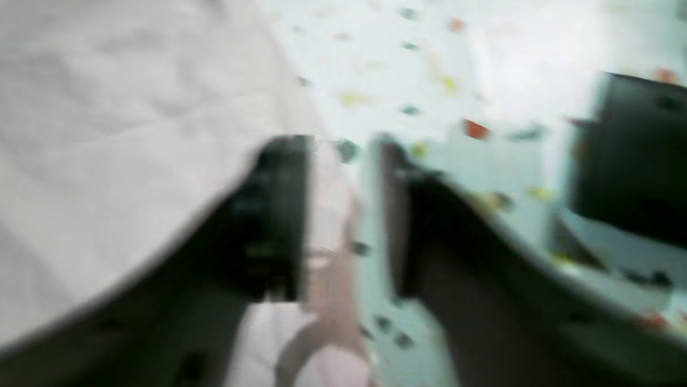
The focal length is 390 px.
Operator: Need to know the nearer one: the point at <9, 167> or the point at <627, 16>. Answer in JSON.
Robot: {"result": "point at <627, 16>"}
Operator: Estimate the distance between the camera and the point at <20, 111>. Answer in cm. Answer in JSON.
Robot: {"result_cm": 23.4}
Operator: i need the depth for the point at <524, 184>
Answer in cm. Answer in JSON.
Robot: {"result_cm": 18.5}
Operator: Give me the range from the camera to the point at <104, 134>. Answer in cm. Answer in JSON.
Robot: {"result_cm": 22.7}
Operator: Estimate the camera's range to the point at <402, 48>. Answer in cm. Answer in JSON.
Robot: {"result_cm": 21.2}
